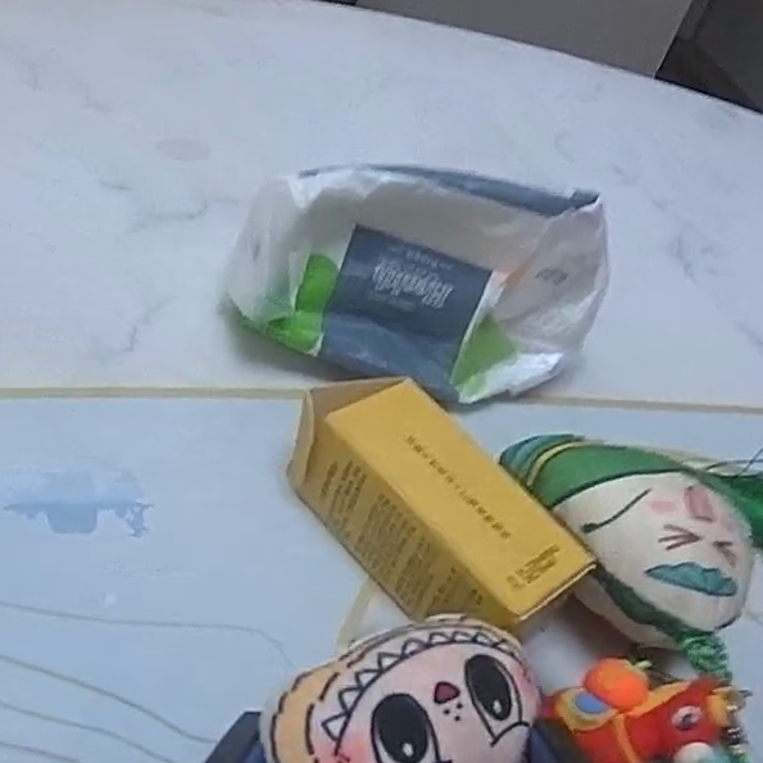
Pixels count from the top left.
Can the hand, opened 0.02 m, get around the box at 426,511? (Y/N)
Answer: N
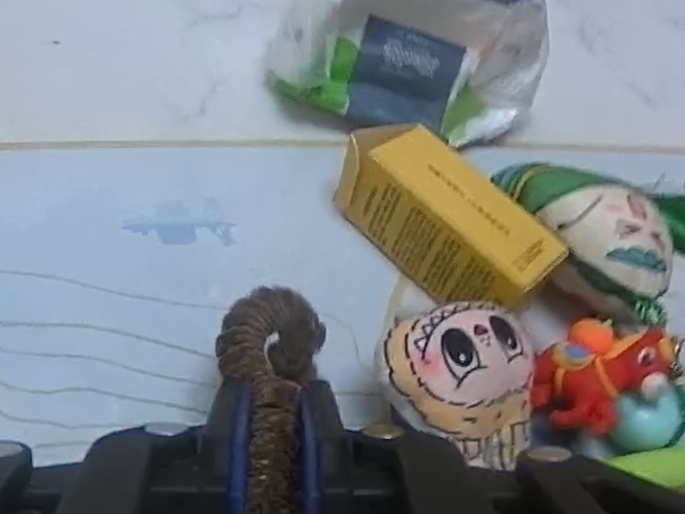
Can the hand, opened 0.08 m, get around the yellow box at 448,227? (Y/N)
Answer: Y
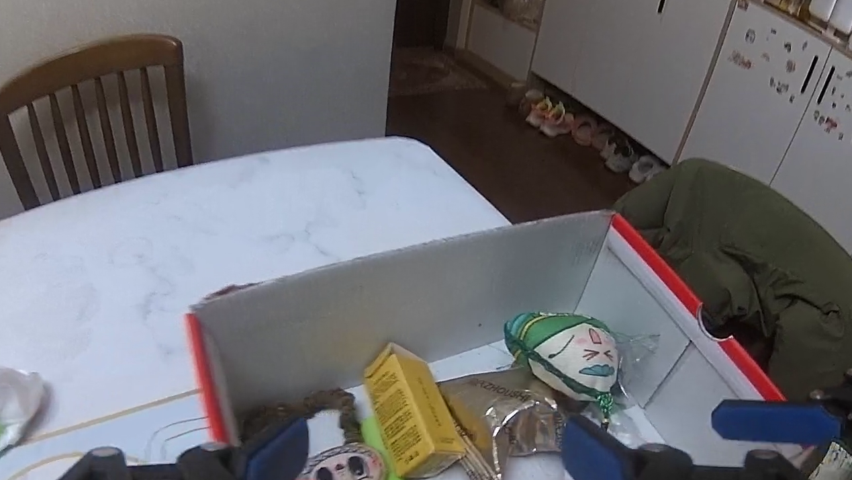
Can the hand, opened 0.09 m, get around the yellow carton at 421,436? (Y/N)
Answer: Y
